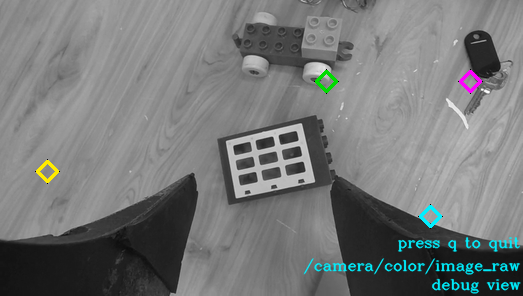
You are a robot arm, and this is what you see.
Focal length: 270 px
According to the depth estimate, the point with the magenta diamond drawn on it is 25 cm from the camera.
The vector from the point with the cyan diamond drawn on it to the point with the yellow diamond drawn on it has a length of 43 cm.
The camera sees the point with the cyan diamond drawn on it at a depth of 24 cm.
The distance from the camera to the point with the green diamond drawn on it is 26 cm.
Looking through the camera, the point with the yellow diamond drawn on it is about 32 cm away.
